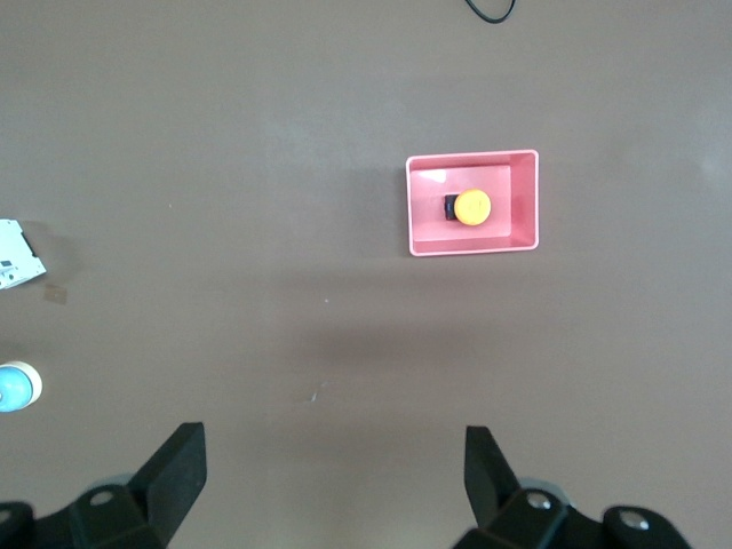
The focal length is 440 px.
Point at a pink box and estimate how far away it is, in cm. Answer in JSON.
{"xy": [507, 174], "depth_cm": 54.4}
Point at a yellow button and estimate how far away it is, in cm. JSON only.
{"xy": [474, 203], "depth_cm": 47.4}
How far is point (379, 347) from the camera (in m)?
0.583
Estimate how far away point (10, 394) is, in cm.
55.6
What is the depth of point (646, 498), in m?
0.619
